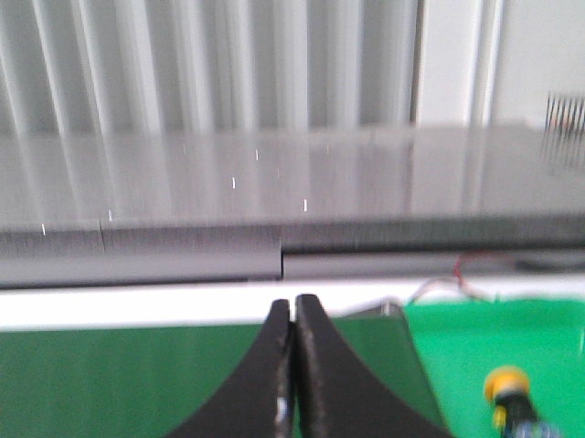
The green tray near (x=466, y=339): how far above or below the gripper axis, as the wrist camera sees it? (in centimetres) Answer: Down: 23.4 cm
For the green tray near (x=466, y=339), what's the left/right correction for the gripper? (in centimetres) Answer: Right: 18.5 cm
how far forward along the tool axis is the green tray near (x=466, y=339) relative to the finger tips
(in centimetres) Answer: 31.2 cm
